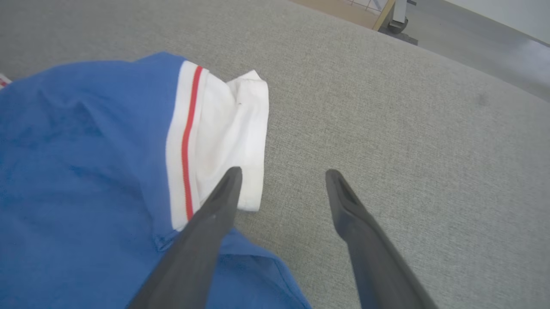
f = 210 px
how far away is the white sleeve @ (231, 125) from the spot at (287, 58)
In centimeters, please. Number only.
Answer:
10.6
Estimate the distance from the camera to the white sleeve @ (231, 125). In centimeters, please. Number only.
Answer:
16.9
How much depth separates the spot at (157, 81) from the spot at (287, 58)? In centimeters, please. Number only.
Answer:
6.8
